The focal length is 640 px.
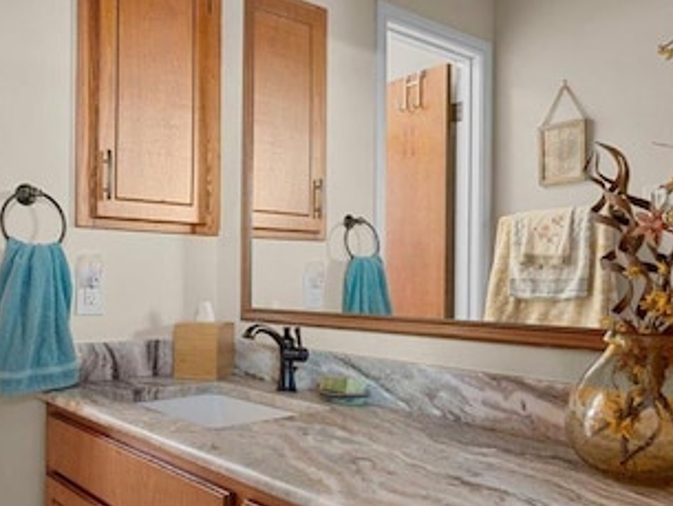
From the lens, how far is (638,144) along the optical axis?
124cm

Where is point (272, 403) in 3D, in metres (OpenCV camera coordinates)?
(-0.17, 0.40, 1.67)

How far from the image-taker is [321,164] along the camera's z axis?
6.01 feet

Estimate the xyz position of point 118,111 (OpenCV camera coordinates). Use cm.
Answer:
(-67, -43, 192)

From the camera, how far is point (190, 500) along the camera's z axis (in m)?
1.16

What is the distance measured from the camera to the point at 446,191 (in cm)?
154

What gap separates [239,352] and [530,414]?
99cm

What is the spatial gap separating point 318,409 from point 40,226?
97cm

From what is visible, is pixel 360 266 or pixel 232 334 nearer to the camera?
pixel 360 266

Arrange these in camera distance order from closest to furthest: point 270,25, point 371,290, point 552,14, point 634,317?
1. point 634,317
2. point 552,14
3. point 371,290
4. point 270,25

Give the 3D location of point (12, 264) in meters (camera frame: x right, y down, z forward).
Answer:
(-0.89, 0.03, 1.67)

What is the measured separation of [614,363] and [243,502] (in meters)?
0.64

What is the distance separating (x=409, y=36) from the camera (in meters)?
1.62

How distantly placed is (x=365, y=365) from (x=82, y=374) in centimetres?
84

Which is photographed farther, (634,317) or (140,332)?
(140,332)

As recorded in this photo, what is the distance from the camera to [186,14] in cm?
211

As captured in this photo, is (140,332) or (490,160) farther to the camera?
(140,332)

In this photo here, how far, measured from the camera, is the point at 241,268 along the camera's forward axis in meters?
2.06

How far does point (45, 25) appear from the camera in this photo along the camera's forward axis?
1.82 meters

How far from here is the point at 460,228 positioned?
1.51 m

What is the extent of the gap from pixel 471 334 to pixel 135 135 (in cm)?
118

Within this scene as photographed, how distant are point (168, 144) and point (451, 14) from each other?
3.14 feet

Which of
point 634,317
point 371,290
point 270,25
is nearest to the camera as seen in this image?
point 634,317
